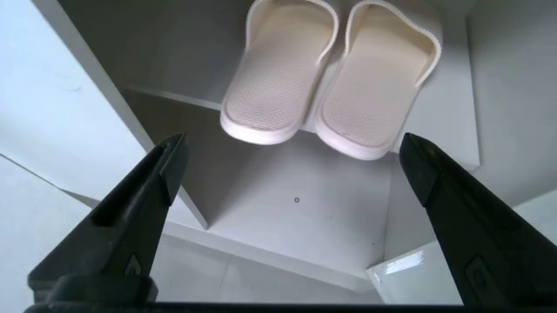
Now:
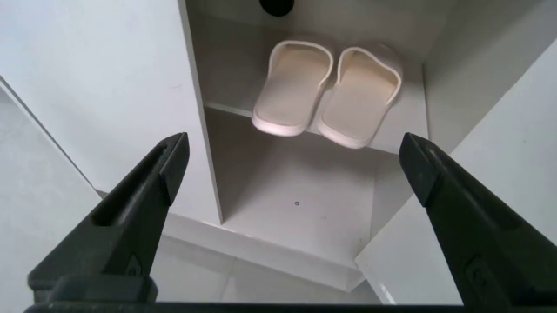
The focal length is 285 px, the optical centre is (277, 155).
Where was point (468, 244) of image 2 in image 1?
on the gripper
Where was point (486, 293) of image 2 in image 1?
on the gripper
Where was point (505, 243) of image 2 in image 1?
on the gripper
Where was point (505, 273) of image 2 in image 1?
on the gripper
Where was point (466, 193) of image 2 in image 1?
on the gripper
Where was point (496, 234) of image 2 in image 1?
on the gripper
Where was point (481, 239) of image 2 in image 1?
on the gripper
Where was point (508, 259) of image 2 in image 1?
on the gripper
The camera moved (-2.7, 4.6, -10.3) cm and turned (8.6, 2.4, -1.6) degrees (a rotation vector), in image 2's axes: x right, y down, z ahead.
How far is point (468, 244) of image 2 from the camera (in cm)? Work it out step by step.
Same point in image 1: it moves with the camera, so can't triangulate
Depth ≈ 8.3 cm
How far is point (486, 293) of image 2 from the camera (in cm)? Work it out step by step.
Same point in image 1: it moves with the camera, so can't triangulate
Depth ≈ 7.5 cm
